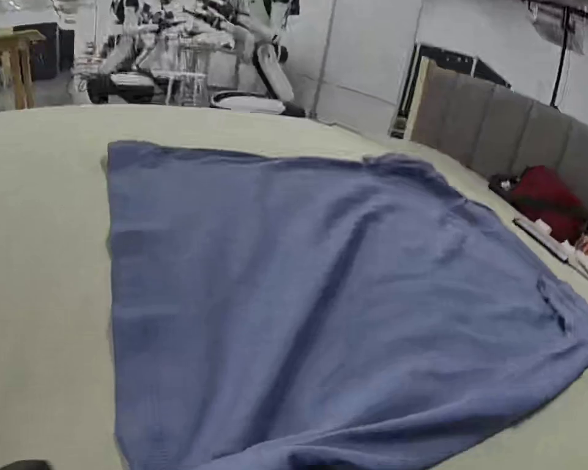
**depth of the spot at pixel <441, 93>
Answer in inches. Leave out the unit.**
50.7

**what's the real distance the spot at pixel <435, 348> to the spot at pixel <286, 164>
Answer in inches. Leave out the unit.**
13.2

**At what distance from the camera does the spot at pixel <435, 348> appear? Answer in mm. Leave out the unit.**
220

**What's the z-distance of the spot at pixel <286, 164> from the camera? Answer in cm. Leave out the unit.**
49.0

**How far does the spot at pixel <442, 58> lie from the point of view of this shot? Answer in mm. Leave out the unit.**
3988

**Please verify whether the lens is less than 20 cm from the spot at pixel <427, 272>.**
No

